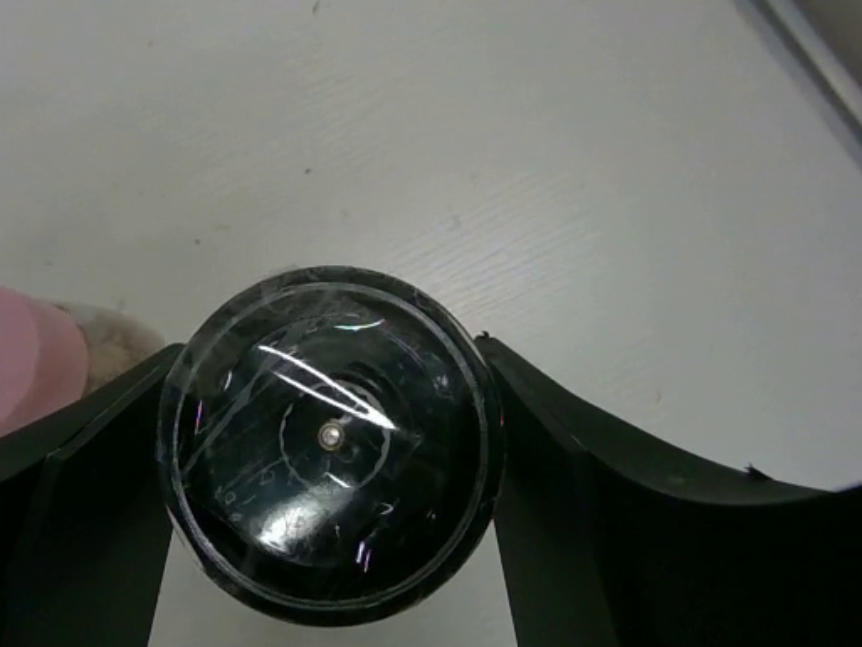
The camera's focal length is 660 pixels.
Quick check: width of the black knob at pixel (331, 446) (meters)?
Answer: The black knob at pixel (331, 446) is approximately 0.056 m in width.
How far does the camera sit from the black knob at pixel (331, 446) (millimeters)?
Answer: Along the camera's viewing axis, the black knob at pixel (331, 446) is 106 mm out.
